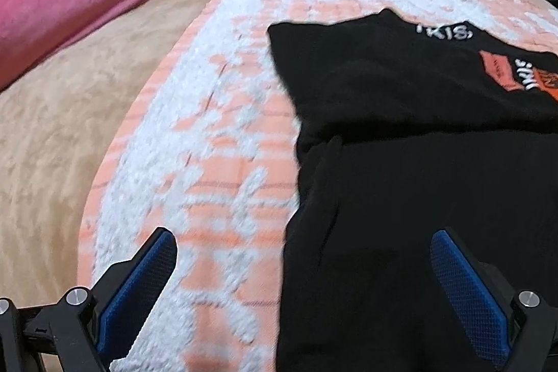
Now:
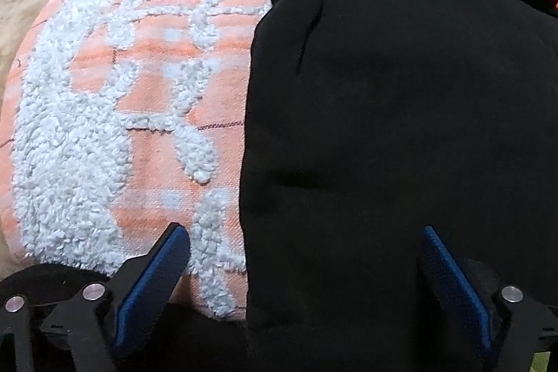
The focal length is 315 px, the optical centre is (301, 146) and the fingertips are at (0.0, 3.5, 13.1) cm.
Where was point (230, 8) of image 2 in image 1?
[264, 200]
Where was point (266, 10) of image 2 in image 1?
[294, 208]
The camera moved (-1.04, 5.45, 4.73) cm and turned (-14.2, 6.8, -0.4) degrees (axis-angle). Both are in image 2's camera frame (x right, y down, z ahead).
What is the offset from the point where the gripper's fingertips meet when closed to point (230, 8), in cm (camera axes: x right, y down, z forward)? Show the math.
Same point in image 1: (264, 200)
Lens distortion: too large to triangulate
Estimated depth ≈ 14.6 cm
Right of the camera ≈ -3.6 cm
Down from the camera ≈ -6.9 cm
From the fingertips = (right, down, depth) - fingertips = (-3.6, -6.9, 14.6) - (0.0, 3.5, 13.1) = (-3.6, -10.4, 1.5) cm
Between the fingers? no
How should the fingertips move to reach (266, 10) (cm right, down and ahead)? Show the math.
Same point in image 1: (294, 208)
Lens distortion: too large to triangulate
Estimated depth ≈ 14.9 cm
Right of the camera ≈ -1.8 cm
Down from the camera ≈ -6.9 cm
From the fingertips = (right, down, depth) - fingertips = (-1.8, -6.9, 14.9) - (0.0, 3.5, 13.1) = (-1.8, -10.4, 1.8) cm
Between the fingers? no
